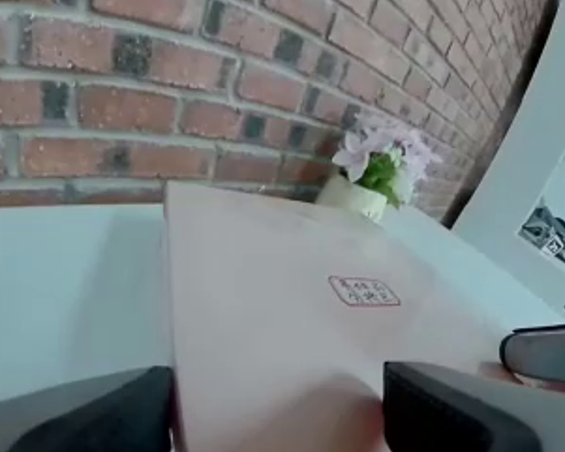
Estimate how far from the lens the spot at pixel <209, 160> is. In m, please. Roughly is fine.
0.37 m
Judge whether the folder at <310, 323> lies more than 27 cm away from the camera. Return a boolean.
false
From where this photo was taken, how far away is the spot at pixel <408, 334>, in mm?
130 mm
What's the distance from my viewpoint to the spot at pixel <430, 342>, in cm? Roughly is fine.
13 cm
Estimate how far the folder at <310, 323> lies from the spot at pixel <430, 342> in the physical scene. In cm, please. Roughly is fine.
7 cm
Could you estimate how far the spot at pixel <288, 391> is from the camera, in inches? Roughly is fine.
4 in
